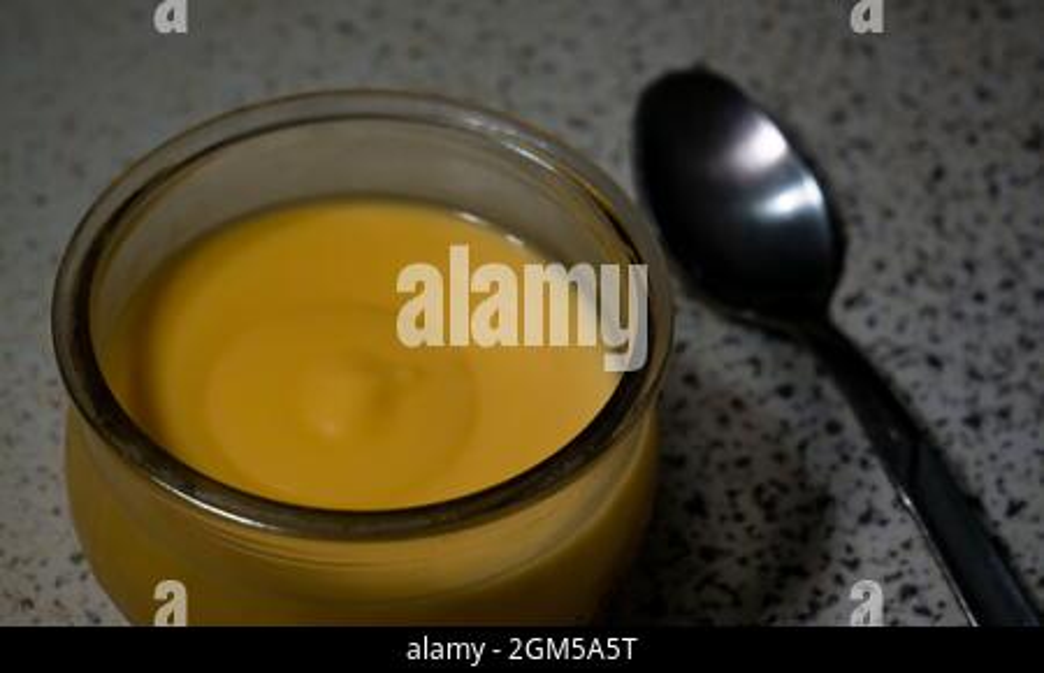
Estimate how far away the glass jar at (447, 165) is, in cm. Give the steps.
Opposite edges: (54, 347), (669, 347)
True size ≈ 8.0 cm
Apparent size = 669 - 54 = 615 px
Focal length ≈ 2310 px
Distance = focal length · true size / apparent size = 2310 · 8.0 / 615 = 30.0 cm
